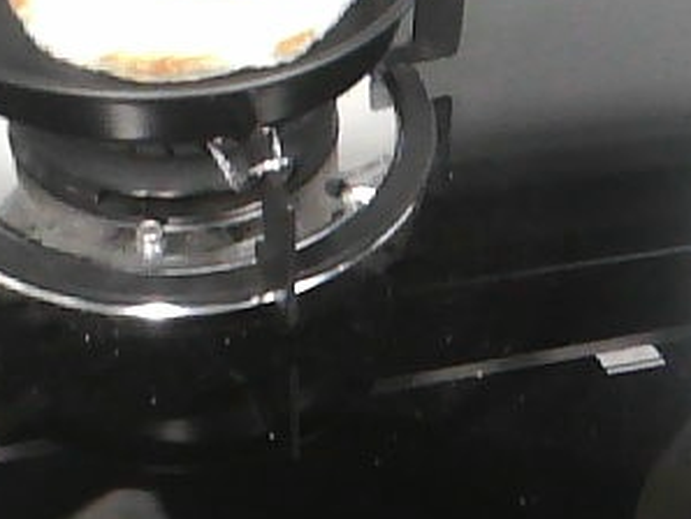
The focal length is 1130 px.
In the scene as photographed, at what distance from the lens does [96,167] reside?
0.362 meters

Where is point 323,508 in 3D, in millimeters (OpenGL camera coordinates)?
(-6, -67, -307)

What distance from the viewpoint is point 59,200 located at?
0.375 meters

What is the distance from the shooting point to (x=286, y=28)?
348mm

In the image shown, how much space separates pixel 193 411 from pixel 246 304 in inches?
1.53

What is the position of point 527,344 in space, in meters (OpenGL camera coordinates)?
(0.057, -0.026, -0.351)

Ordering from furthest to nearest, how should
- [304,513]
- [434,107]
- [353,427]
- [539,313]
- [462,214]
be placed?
[434,107] > [462,214] > [539,313] > [353,427] > [304,513]

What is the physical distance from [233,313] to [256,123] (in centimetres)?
6.7

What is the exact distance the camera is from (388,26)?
1.042 ft

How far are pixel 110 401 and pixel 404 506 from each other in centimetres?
8.9

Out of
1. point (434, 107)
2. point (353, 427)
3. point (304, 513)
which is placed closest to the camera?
point (304, 513)

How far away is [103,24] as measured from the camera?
342 millimetres

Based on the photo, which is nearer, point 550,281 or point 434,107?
point 550,281

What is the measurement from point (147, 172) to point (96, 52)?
41 millimetres

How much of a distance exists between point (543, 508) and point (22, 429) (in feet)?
0.475

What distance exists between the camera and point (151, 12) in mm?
345

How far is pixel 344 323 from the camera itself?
0.355m

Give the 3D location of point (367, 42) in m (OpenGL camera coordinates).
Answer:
(0.006, 0.059, -0.314)

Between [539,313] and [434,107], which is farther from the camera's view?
[434,107]

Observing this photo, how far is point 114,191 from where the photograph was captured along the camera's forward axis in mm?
362

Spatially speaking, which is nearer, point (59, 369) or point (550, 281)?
point (59, 369)

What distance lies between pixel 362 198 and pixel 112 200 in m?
0.079

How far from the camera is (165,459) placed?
31.8 cm
